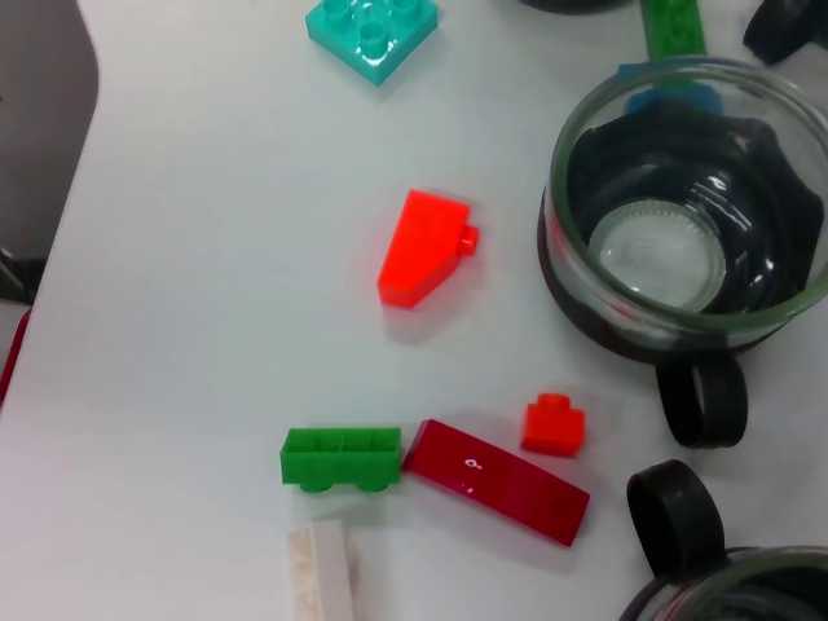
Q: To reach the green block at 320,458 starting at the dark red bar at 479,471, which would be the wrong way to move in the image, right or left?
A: right
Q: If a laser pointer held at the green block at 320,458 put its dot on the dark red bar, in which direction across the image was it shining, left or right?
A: right
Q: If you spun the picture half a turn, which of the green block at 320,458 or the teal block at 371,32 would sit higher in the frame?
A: the green block
